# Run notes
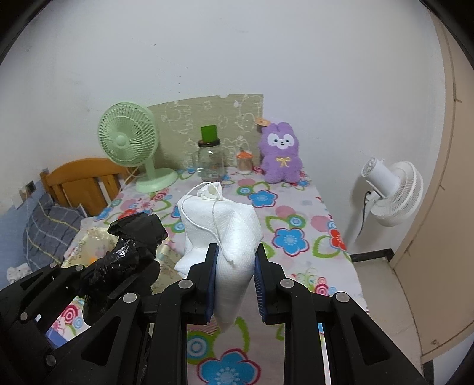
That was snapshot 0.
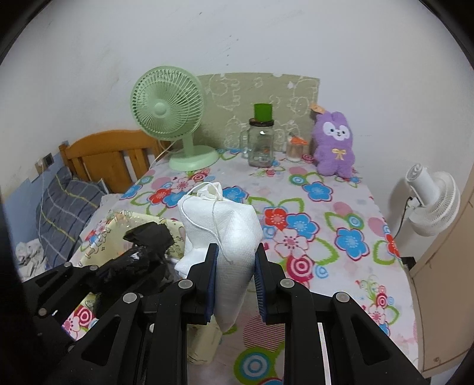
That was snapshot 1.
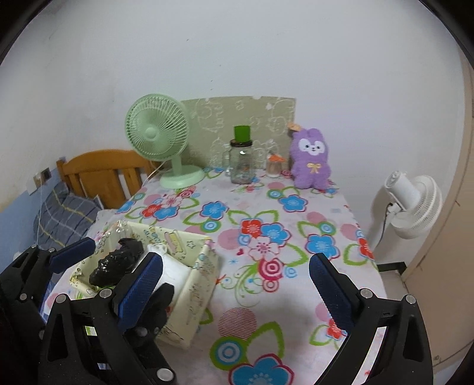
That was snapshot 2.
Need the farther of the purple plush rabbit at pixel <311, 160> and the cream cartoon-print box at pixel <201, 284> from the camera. the purple plush rabbit
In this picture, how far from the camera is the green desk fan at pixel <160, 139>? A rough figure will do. 47 centimetres
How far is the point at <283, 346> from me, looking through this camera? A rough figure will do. 20 centimetres
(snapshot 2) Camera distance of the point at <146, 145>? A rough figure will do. 48 centimetres
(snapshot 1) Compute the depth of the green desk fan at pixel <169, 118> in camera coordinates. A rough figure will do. 41 centimetres
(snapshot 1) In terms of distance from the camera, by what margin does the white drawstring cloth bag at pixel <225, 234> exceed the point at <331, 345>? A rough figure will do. 6 centimetres
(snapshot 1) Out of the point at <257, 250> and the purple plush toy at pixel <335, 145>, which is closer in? the point at <257, 250>
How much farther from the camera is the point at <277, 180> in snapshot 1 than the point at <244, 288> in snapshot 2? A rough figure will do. 19 centimetres
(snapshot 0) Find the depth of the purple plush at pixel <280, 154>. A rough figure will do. 56 centimetres
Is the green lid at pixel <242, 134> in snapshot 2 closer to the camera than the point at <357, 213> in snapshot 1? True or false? false
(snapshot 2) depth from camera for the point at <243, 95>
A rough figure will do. 58 centimetres
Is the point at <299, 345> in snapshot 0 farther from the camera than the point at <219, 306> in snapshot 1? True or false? false
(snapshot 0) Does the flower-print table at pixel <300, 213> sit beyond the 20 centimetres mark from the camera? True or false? true
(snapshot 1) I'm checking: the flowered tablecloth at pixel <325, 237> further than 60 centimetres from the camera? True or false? false
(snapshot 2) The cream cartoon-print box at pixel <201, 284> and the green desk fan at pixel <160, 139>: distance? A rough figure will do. 42 centimetres
